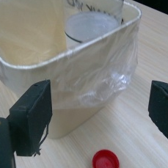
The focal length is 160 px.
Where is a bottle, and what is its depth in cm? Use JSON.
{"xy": [92, 17], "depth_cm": 14.6}
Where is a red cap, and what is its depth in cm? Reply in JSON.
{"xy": [105, 159], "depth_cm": 20.2}
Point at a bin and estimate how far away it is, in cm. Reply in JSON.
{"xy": [22, 40], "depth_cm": 25.4}
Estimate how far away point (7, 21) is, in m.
0.225
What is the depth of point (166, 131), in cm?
8.3
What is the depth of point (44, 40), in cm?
28.1
